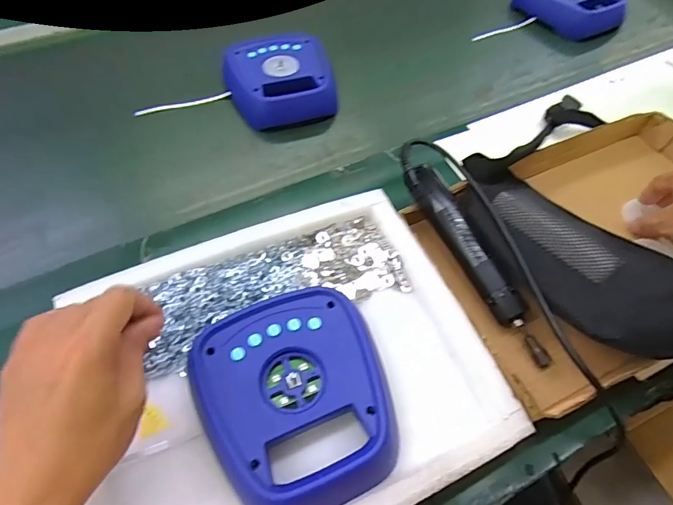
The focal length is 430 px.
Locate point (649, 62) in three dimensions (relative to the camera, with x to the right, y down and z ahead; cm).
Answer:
(49.9, -30.3, 68.4)

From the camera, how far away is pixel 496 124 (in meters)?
0.608

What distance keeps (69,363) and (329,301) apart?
20.9 cm

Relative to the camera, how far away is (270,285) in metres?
0.441

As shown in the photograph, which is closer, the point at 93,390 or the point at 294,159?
the point at 93,390

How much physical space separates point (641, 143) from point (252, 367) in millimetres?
602

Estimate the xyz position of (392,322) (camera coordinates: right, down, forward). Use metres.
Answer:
(0.057, 0.071, 0.439)

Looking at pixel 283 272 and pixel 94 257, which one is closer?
pixel 283 272

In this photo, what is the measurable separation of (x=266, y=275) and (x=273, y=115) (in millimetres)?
275

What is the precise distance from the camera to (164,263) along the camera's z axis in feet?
1.468

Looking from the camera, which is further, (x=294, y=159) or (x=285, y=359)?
(x=294, y=159)

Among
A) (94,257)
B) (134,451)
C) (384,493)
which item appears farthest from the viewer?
(94,257)

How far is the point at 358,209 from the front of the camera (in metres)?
0.487

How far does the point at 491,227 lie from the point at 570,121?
0.862 ft

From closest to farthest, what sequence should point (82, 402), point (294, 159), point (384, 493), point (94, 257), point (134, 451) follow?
point (82, 402) < point (384, 493) < point (134, 451) < point (94, 257) < point (294, 159)

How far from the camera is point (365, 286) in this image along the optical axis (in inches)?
17.75

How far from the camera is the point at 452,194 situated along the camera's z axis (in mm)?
483

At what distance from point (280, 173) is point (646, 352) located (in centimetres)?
44.3

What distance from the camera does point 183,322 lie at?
417 mm

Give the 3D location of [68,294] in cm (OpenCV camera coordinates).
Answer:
(-25.7, 4.0, 41.7)

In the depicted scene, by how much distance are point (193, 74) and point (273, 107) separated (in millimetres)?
366

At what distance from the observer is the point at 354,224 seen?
1.604 ft

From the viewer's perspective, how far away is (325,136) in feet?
2.015
